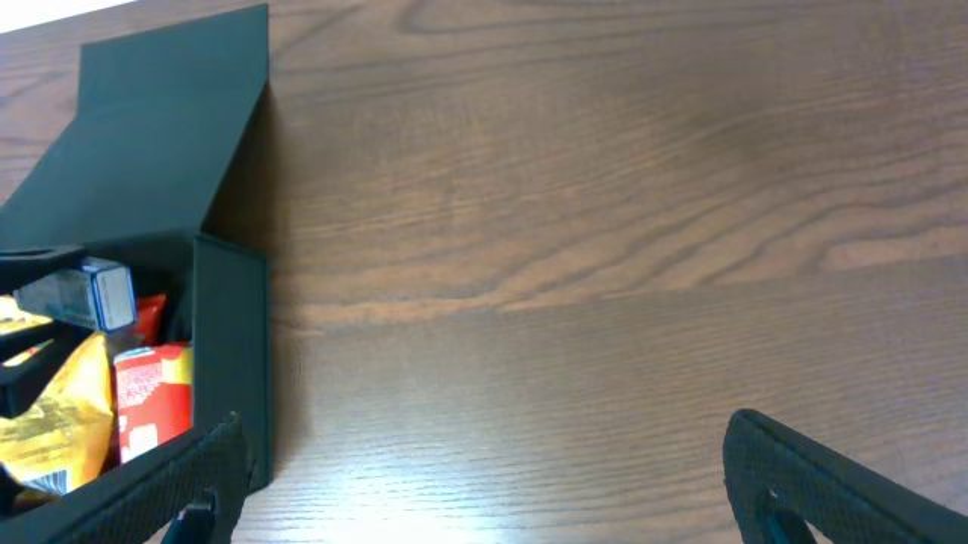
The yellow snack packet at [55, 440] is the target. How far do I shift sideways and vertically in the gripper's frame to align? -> left 11.4 in; down 6.8 in
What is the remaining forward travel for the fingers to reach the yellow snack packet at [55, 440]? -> roughly 7.0 in
